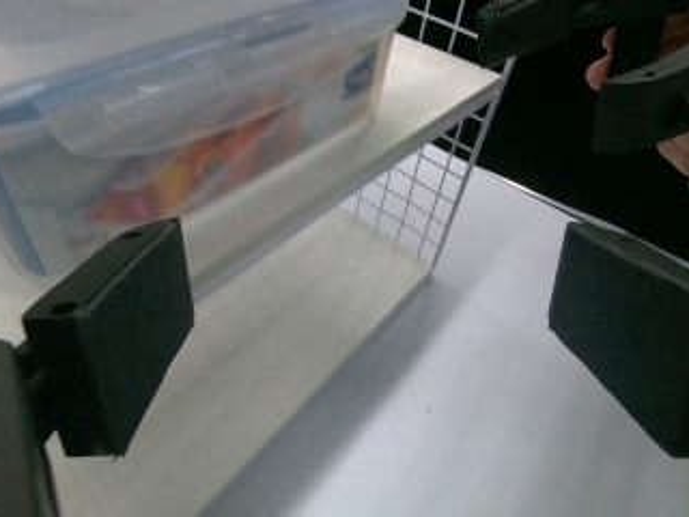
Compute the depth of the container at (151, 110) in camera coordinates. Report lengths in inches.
Around 5.1 in.
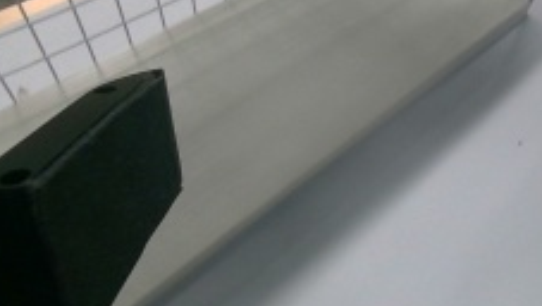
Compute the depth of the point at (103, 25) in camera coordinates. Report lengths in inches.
Around 15.5 in.
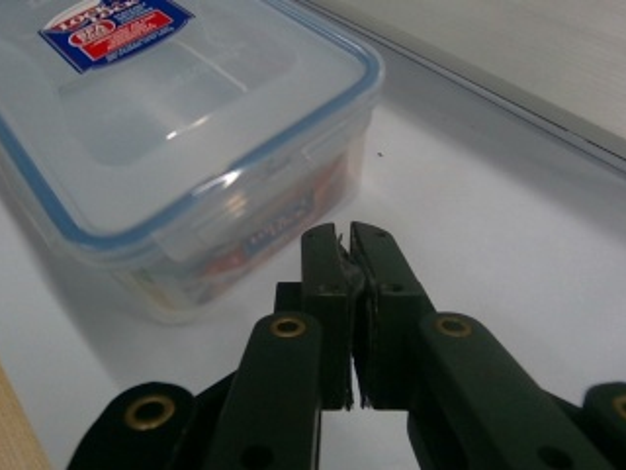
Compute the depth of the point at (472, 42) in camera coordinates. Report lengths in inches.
Around 9.5 in.
